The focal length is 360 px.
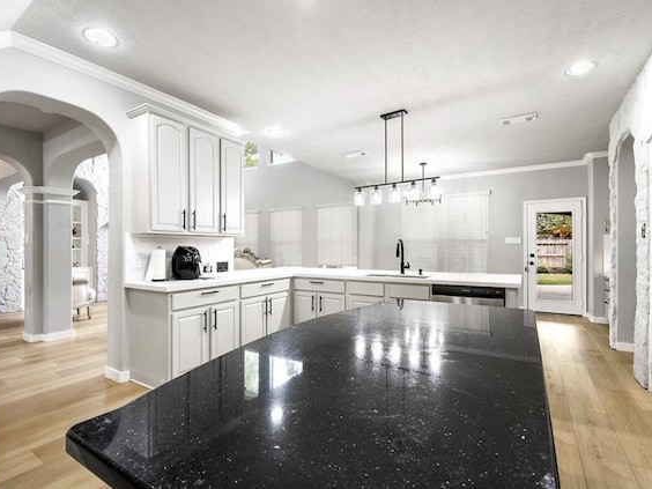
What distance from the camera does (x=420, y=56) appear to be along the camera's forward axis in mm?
2698

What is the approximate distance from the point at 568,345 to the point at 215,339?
4035mm

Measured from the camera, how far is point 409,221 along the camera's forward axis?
7.28m

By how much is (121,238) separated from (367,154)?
3.58 m

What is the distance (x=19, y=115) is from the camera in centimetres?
385

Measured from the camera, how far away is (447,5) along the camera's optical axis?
2149 mm

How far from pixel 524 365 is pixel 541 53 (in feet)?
8.48

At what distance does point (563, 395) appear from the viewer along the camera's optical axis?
114 inches

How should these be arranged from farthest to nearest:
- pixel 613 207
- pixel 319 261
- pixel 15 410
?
1. pixel 319 261
2. pixel 613 207
3. pixel 15 410

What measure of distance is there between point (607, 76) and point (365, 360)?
3.44 metres

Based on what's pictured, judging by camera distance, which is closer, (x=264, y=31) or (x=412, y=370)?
(x=412, y=370)

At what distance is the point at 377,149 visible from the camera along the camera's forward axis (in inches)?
205

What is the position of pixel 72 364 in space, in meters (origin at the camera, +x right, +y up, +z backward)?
(-2.50, -1.18, -3.54)

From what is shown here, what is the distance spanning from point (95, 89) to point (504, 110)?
3772mm

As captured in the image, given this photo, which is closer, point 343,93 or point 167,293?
point 167,293

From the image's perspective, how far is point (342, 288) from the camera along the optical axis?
389 centimetres

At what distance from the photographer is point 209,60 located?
2718mm

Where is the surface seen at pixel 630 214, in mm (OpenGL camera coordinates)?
(3198, 315, -3875)

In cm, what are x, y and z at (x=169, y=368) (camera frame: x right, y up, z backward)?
(-121, -95, -278)

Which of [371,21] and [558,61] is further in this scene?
[558,61]

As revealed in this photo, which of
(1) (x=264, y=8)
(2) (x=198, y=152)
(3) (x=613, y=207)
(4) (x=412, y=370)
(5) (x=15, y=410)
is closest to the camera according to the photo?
(4) (x=412, y=370)

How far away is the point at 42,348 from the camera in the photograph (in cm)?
409

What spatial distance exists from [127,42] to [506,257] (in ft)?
20.7
